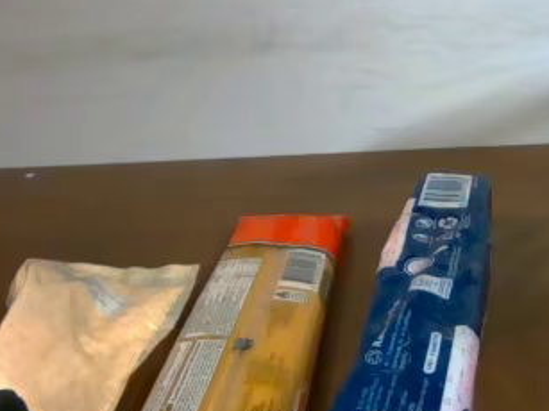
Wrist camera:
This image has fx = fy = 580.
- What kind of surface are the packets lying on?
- They are lying on a dark brown, flat surface.
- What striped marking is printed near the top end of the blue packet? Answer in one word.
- Barcode
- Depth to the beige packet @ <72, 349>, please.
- Around 35.2 cm.
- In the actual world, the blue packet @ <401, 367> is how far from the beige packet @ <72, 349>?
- I'd say 20.4 cm.
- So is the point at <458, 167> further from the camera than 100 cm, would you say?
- No
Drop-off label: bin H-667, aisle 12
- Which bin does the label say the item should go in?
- The label says it should go in bin H-667.
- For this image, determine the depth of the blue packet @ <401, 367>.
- Around 23.8 cm.
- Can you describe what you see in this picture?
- Three packets, one pale beige, one yellowish with an orange-red end and one dark blue, lie on a brown surface in front of a whitish background.
